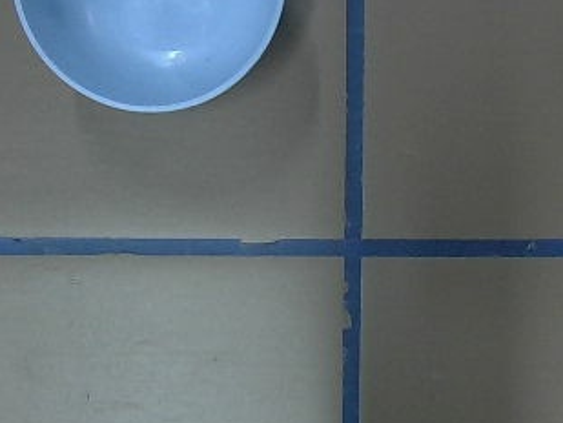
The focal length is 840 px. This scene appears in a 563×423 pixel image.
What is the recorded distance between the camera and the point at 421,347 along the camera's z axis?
479mm

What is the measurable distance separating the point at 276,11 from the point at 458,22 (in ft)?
0.362

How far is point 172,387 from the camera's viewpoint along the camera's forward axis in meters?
0.485

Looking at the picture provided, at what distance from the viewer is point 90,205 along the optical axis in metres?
0.487

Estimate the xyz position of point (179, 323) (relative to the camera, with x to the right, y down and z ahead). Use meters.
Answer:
(-0.059, 0.064, 0.485)

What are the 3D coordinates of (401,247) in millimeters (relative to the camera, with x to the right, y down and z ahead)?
(69, 20, 480)

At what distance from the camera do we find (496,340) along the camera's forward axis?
1.567 ft

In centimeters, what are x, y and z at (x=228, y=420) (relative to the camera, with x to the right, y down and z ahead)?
(-3.1, 12.1, 48.3)

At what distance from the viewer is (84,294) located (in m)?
0.487

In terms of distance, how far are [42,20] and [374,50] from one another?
176mm

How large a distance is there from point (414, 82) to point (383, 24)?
0.037m

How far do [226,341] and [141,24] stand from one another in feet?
0.597

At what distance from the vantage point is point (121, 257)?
0.487 m

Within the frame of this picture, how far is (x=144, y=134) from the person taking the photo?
487 millimetres

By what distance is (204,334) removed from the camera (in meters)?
0.484

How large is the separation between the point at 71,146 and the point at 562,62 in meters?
0.280

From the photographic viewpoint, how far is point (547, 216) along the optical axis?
477 millimetres

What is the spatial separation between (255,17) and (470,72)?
0.407 feet
